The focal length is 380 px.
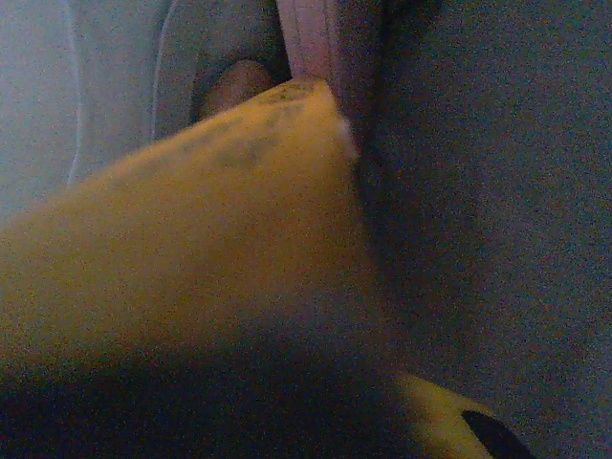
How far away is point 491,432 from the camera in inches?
2.34

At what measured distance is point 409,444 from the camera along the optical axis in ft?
0.196
